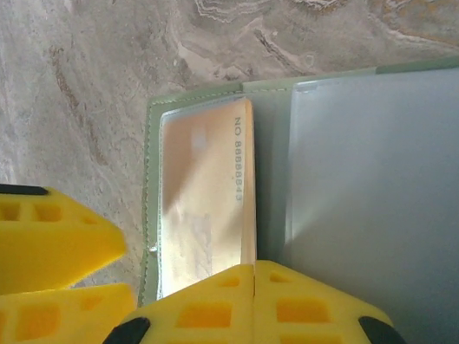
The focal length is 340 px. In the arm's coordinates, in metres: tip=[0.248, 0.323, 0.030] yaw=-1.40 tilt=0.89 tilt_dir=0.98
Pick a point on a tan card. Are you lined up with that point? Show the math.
Tan card: pixel (201, 195)
Going straight down, the gripper lands at: (282, 271)
Gap right in the picture ≈ -0.026 m
Gap up in the picture ≈ 0.024 m
Picture right, in the arm's axes = (cos(yaw), sin(yaw)) = (cos(-1.40), sin(-1.40)) = (0.170, -0.985)
Picture up, in the arm's axes = (-sin(yaw), cos(yaw)) = (0.985, 0.170)
Move = gap right × picture right + gap up × picture up = -0.026 × (0.170, -0.985) + 0.024 × (0.985, 0.170) = (0.019, 0.030) m
New position = tip + move = (0.248, 0.323) + (0.019, 0.030) = (0.267, 0.353) m
Length of the move = √(0.019² + 0.030²) = 0.036 m
Lined up (within 0.02 m)? 0.036 ≥ 0.02, so no
